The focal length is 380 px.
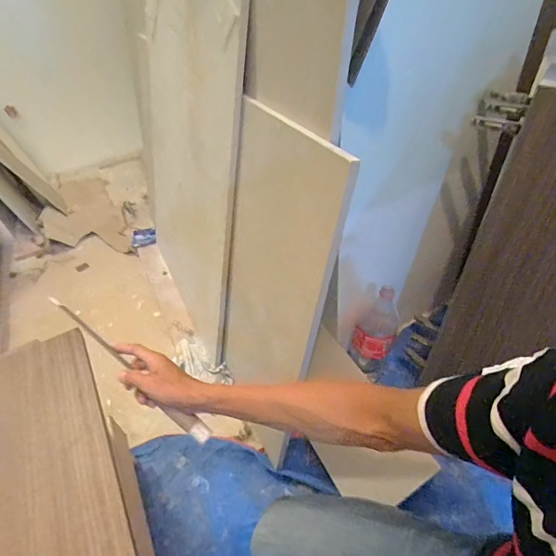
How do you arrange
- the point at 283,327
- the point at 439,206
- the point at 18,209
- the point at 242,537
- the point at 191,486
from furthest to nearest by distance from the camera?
1. the point at 18,209
2. the point at 439,206
3. the point at 191,486
4. the point at 242,537
5. the point at 283,327

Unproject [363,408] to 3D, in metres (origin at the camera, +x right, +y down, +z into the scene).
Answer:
(0.100, 0.154, 0.446)

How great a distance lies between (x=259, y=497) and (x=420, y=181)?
0.78 m

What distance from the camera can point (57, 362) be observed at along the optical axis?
1.836ft

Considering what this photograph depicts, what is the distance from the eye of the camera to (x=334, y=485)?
31.39 inches

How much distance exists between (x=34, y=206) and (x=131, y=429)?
1.30 meters

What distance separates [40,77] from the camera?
183.2 cm

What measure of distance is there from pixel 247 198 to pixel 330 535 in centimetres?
55.4

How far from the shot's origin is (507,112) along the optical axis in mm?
682

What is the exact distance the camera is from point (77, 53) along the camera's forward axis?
1.77 m

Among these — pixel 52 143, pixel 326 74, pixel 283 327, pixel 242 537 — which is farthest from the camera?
pixel 52 143

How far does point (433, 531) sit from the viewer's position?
0.50 metres

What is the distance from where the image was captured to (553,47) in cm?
61.5

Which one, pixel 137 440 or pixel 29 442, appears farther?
pixel 137 440

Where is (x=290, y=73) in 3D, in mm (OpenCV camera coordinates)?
(21, -334, 618)

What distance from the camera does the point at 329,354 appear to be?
94.2cm

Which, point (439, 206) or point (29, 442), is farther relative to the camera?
point (439, 206)

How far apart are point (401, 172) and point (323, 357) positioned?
1.552ft

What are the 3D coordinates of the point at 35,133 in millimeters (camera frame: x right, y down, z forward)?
(-1293, -768, 2016)

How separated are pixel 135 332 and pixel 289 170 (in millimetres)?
882

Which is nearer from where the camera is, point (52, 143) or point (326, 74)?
point (326, 74)

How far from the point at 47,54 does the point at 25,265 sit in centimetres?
100.5

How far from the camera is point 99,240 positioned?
1.64m
